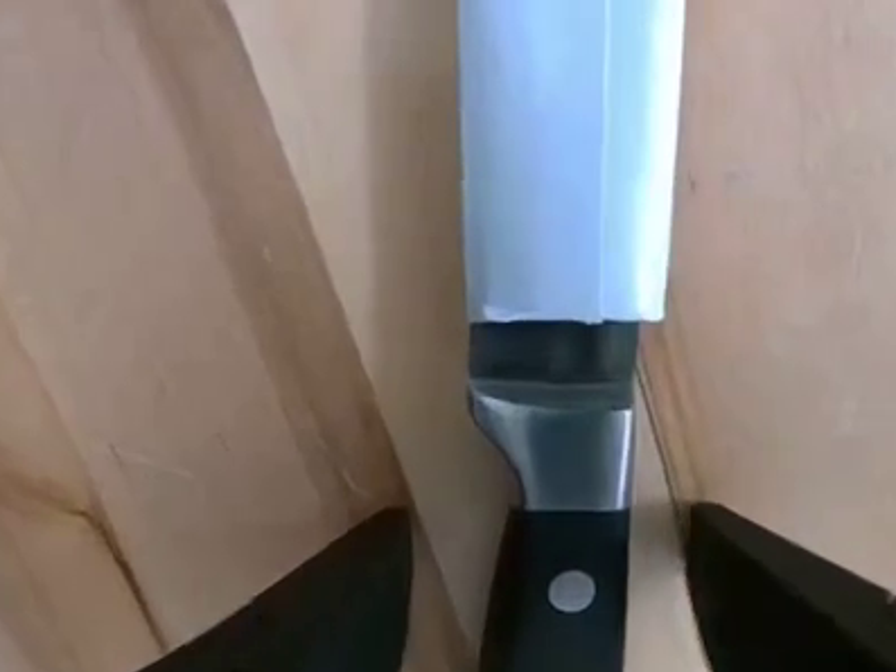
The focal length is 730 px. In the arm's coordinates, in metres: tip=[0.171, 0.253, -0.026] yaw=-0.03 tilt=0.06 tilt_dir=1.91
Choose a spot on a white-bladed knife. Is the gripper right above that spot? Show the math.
White-bladed knife: pixel (554, 598)
Where the gripper would land: (559, 533)
Error right in the image ≈ -0.002 m
Error up in the image ≈ 0.004 m
Image right, in the arm's axes = (cos(yaw), sin(yaw)) = (cos(-0.03), sin(-0.03)) = (1.000, -0.030)
Image up, in the arm's axes = (-sin(yaw), cos(yaw)) = (0.030, 1.000)
Move = error right · image right + error up · image up = -0.002 · (1.000, -0.030) + 0.004 · (0.030, 1.000) = (-0.002, 0.004) m
Target = tip + move = (0.171, 0.253) + (-0.002, 0.004) = (0.169, 0.257) m
Length of the move = √((-0.002)² + 0.004²) = 0.004 m
Lined up (within 0.02 m)? 0.004 < 0.02, so yes
